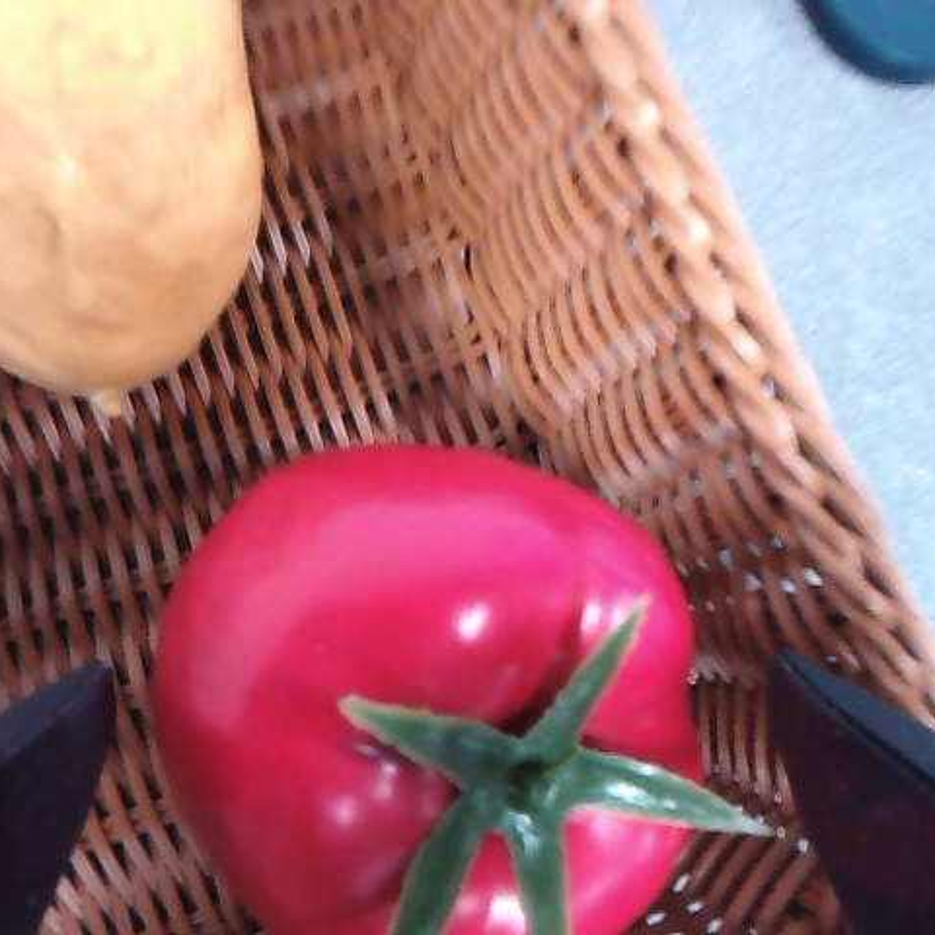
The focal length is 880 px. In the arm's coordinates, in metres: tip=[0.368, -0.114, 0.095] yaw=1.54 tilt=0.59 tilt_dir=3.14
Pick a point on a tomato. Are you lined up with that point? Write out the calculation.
Tomato: pixel (427, 579)
Spot straight below the gripper: (452, 680)
Error right in the image ≈ -0.002 m
Error up in the image ≈ 0.013 m
Image right, in the arm's axes = (cos(yaw), sin(yaw)) = (cos(1.54), sin(1.54)) = (0.031, 1.000)
Image up, in the arm's axes = (-sin(yaw), cos(yaw)) = (-1.000, 0.031)
Move = error right × image right + error up × image up = -0.002 × (0.031, 1.000) + 0.013 × (-1.000, 0.031) = (-0.013, -0.002) m
New position = tip + move = (0.368, -0.114) + (-0.013, -0.002) = (0.355, -0.116) m
Length of the move = √((-0.013)² + (-0.002)²) = 0.013 m
Lined up (within 0.02 m)? 0.013 < 0.02, so yes
